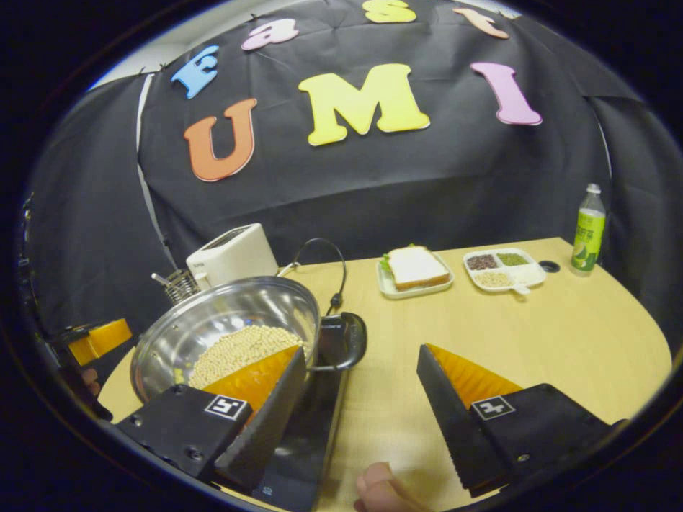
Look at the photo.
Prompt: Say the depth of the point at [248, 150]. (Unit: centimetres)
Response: 62.5 centimetres.

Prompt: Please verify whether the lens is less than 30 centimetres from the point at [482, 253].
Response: No.

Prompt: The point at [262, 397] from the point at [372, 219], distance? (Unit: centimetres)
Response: 61.9 centimetres.

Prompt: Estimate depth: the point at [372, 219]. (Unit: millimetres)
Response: 657 millimetres.

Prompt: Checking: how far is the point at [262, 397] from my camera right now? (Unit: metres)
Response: 0.084 metres.

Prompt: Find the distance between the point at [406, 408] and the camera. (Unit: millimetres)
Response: 204 millimetres.

